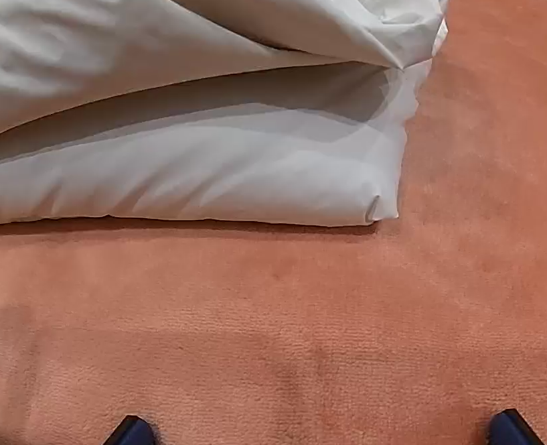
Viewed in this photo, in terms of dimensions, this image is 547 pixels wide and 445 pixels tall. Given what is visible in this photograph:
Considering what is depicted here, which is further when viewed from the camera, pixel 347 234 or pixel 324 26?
pixel 347 234

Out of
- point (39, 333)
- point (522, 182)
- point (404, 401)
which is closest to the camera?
point (404, 401)

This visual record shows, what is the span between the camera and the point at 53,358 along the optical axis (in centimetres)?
11.5

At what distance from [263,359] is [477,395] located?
0.062 metres

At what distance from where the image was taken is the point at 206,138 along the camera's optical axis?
132mm

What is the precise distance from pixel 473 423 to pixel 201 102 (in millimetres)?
129

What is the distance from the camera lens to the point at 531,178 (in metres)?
0.168

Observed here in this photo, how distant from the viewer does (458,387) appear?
10.1 cm

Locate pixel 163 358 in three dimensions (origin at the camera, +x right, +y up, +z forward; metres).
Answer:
(-0.033, -0.038, 0.113)

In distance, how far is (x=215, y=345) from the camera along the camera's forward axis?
11.5cm

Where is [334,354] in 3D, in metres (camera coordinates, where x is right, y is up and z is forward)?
(0.017, -0.037, 0.111)

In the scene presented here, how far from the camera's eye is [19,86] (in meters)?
0.114

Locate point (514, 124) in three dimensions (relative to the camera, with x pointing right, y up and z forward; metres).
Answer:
(0.135, 0.062, 0.205)

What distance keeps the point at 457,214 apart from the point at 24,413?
6.69 inches

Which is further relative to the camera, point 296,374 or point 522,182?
point 522,182

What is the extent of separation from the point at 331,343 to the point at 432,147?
115 millimetres

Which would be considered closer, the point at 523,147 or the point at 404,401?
the point at 404,401

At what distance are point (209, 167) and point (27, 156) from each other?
73mm

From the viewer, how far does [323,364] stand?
0.358 feet

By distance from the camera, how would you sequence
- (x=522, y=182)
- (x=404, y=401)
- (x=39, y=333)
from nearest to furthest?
(x=404, y=401) → (x=39, y=333) → (x=522, y=182)

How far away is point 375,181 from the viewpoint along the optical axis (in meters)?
0.133

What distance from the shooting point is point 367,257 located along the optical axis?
0.444ft

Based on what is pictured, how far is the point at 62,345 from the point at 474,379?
12.8 centimetres
